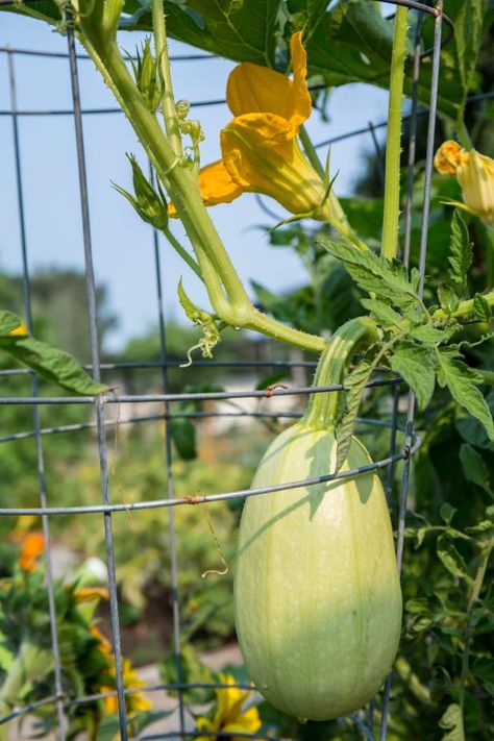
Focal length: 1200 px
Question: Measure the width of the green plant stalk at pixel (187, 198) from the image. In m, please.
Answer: 0.018 m.

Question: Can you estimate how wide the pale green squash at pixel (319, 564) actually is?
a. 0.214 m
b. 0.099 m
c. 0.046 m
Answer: b. 0.099 m

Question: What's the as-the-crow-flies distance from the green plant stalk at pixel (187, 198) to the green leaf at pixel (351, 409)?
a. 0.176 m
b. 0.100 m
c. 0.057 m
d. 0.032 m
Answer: a. 0.176 m

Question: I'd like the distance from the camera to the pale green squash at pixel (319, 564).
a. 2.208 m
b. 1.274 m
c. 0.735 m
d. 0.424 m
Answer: c. 0.735 m

